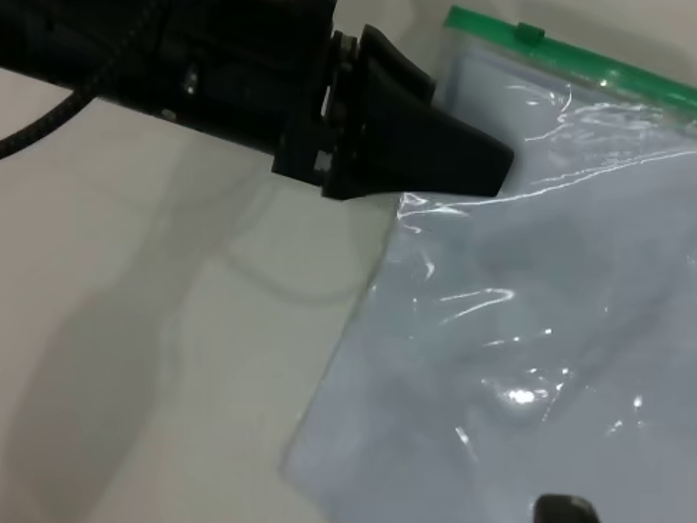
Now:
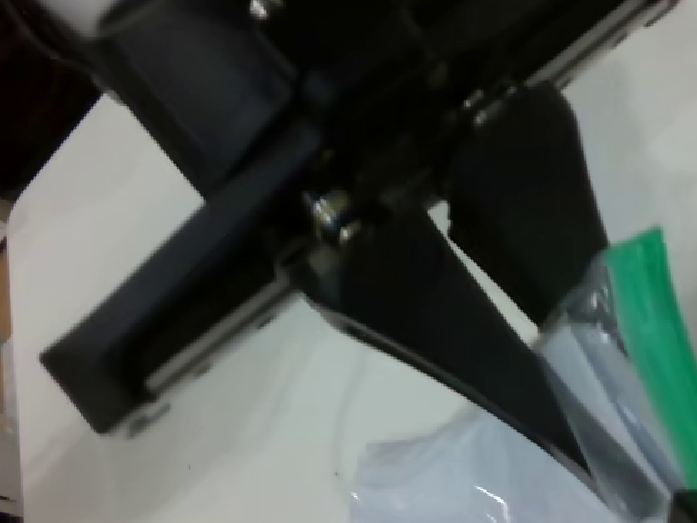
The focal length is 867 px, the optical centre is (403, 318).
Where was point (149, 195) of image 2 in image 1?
[1, 288]
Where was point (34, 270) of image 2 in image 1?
out of view
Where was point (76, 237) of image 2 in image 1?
out of view
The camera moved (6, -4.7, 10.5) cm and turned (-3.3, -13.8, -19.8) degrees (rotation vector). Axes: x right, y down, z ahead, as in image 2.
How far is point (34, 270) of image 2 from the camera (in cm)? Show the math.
Same point in image 1: out of view, so can't triangulate
Depth ≈ 60.9 cm
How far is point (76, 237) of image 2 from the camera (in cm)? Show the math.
Same point in image 1: out of view, so can't triangulate
Depth ≈ 58.6 cm
